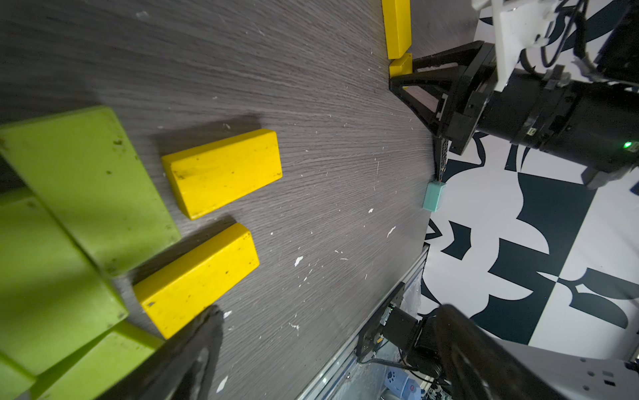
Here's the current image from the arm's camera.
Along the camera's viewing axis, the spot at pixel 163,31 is 10 cm out.
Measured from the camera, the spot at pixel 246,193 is 13 cm away.
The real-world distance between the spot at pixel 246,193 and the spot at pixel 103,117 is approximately 7 cm.
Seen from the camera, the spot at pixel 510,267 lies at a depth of 58 cm.
